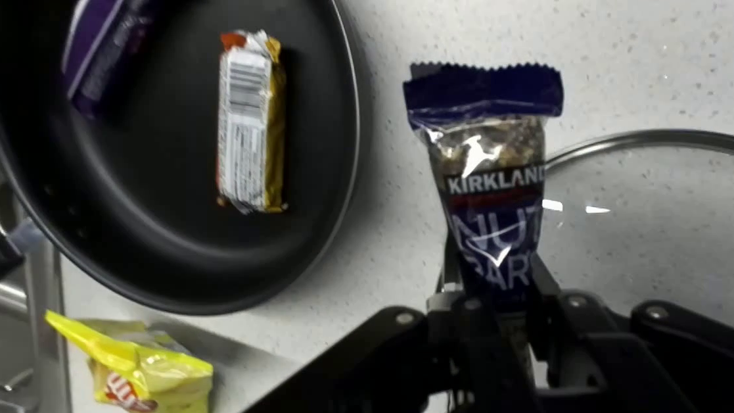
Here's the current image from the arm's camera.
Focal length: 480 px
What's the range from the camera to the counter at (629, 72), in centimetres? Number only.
28.2
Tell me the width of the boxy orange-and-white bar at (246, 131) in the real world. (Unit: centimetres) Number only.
4.2
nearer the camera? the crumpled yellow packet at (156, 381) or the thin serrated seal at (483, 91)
thin serrated seal
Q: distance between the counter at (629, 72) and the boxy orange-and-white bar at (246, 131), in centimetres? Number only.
23.8
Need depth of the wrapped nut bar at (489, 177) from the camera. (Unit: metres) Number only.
0.133
